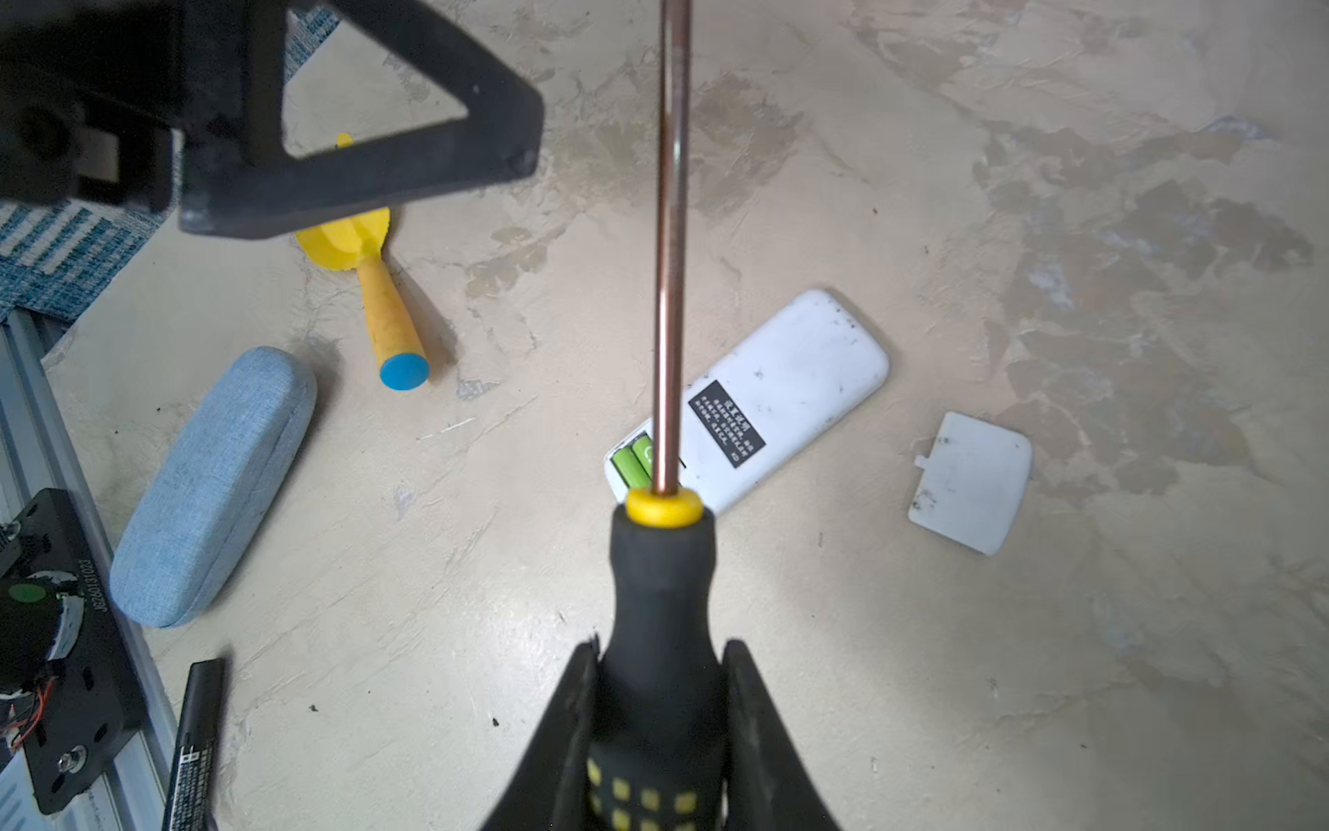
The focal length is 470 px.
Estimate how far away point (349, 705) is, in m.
0.243
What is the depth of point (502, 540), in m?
0.245
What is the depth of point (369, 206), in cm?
10.0
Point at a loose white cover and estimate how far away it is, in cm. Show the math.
Pixel: (971, 482)
Opposite edges: (948, 538), (988, 422)
Apparent size = sqrt((988 - 948)^2 + (538 - 422)^2) = 123 px
Physical size ≈ 4.9 cm
Depth = focal length * physical size / apparent size = 470 * 4.9 / 123 = 18.7 cm
